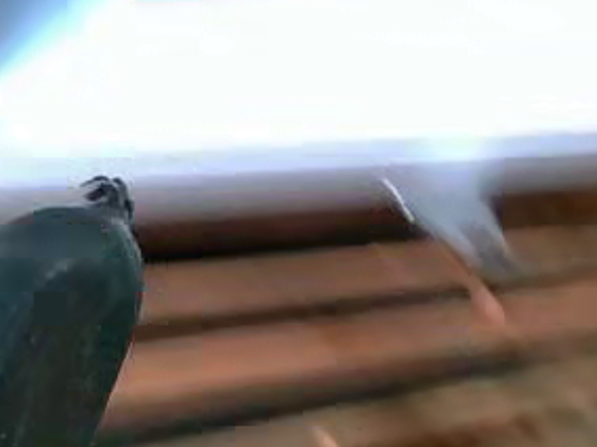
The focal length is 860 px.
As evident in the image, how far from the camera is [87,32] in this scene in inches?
11.51

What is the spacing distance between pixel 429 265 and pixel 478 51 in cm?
9.5

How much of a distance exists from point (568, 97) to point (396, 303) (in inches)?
4.33

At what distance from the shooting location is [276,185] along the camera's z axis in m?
0.290

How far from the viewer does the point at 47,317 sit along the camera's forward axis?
73mm

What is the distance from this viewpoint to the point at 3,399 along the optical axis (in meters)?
0.066

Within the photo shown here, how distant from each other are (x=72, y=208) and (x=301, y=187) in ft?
0.671

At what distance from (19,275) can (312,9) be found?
285mm

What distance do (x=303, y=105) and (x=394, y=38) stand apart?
72 millimetres

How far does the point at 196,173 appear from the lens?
0.276 m

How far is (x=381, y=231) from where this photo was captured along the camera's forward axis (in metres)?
0.322

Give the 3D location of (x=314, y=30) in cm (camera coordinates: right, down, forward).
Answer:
(0.6, -7.6, 33.0)

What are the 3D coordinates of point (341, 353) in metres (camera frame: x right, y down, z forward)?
(0.015, 0.045, 0.301)

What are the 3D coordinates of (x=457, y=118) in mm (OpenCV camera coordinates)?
(58, -38, 305)

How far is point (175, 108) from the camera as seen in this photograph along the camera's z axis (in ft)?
0.894

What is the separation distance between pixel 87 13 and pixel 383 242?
13.6 cm

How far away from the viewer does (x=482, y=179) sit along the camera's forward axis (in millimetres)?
317

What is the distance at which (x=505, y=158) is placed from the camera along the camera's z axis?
31.8cm
